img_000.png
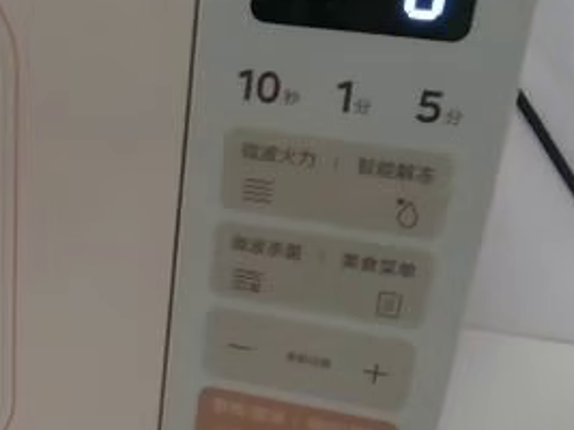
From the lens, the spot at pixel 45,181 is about 23.6 centimeters away.
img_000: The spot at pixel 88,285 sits 24.4 centimeters from the camera.
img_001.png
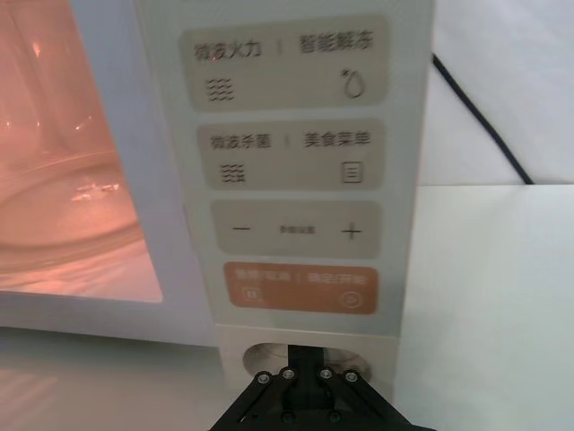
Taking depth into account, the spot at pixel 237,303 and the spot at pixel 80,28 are 10.8 centimeters apart.
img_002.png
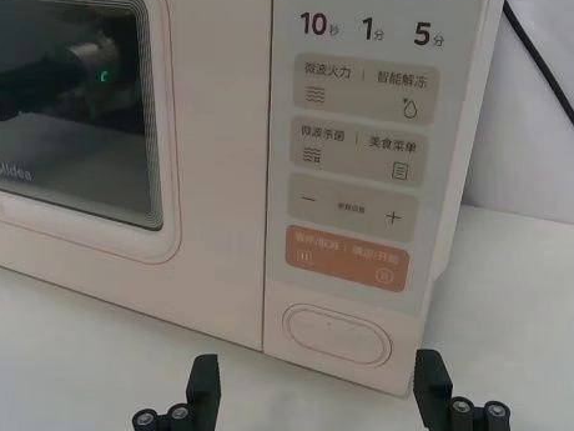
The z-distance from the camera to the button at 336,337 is 25.2 centimeters.
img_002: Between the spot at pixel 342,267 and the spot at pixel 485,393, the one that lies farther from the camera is the spot at pixel 485,393.
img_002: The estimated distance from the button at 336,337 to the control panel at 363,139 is 10.6 centimeters.
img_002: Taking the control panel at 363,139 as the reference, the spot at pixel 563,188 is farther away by 25.1 centimeters.
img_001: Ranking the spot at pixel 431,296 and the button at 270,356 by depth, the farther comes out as the spot at pixel 431,296.
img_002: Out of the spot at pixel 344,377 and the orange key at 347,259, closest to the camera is the orange key at 347,259.
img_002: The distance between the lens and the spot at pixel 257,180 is 23.0 centimeters.
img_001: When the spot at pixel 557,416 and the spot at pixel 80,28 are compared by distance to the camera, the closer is the spot at pixel 80,28.
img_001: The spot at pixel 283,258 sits 13.0 centimeters from the camera.
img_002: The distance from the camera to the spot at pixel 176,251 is 27.0 centimeters.
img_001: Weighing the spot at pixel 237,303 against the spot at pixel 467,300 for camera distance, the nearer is the spot at pixel 237,303.
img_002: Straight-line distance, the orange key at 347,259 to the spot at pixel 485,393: 12.5 centimeters.
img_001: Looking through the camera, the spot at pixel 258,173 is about 11.5 centimeters away.
